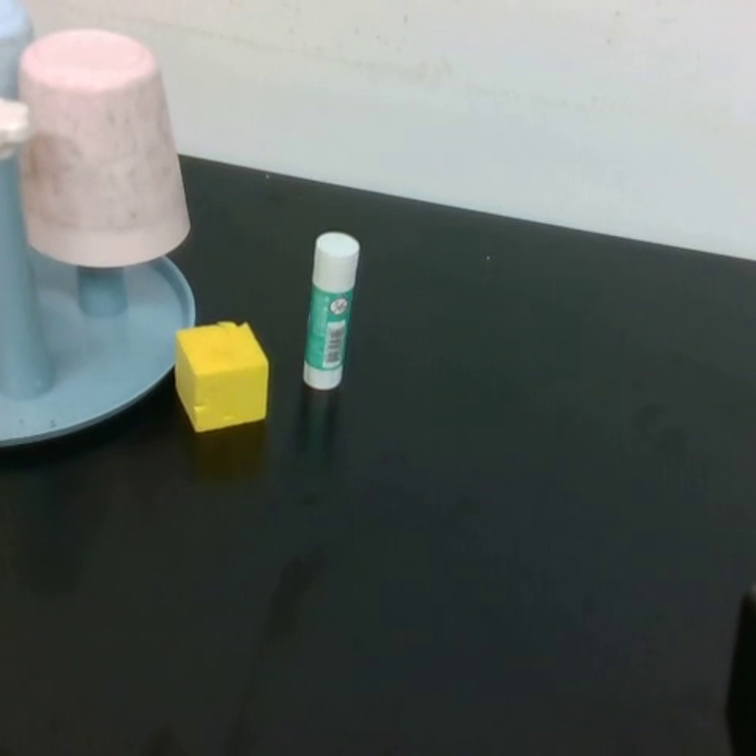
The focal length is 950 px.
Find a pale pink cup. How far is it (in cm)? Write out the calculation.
Position in the image: (106, 205)
Edges: (82, 31), (114, 266)
Apparent span = √((114 − 82)² + (266 − 31)²) = 237 px
Actual span ≈ 9.3 cm
Distance from the camera = focal length × actual span / apparent span = 950 × 9.3 / 237 = 37.3 cm
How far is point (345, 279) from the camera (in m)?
0.41
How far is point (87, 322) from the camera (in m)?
0.44
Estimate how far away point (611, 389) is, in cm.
47.0
